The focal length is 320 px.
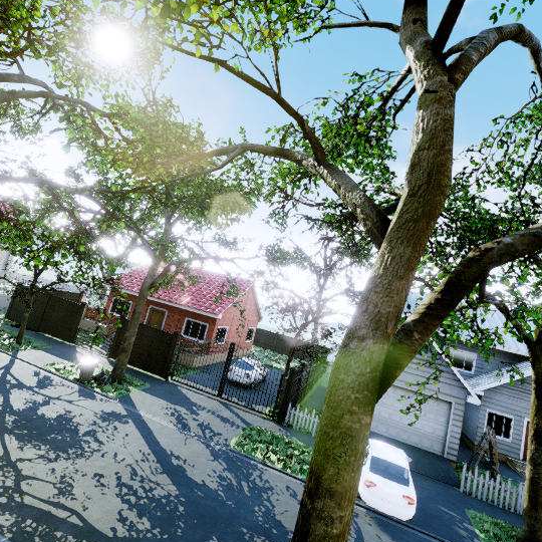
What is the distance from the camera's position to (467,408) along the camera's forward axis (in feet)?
70.9

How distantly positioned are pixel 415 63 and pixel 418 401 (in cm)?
714

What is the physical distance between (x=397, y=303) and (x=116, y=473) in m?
9.41

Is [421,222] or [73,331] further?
[73,331]

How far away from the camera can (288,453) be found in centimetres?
1270

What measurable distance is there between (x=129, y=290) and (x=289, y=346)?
20.8 m

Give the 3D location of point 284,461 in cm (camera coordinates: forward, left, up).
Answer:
(1219, -48, -699)

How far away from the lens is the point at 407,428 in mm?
16076

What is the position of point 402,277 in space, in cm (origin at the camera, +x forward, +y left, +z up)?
(301, -121, -5)

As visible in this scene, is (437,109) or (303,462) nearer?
(437,109)

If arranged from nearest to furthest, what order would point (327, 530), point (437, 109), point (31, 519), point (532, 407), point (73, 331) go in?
point (327, 530)
point (437, 109)
point (31, 519)
point (532, 407)
point (73, 331)

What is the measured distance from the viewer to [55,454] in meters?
8.86

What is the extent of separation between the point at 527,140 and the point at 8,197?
1595cm

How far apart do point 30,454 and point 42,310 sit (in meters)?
14.9

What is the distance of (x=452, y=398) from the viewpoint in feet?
51.5

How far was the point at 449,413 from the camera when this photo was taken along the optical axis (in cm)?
1574

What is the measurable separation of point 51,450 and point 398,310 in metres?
10.5

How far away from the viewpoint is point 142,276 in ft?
89.8

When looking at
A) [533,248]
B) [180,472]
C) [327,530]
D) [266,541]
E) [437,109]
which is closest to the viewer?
[327,530]

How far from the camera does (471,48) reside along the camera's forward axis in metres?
3.91

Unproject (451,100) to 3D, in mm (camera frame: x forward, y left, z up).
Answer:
(3381, -1896, 1803)

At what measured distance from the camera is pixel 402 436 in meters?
16.1

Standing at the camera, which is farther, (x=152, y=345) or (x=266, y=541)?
(x=152, y=345)
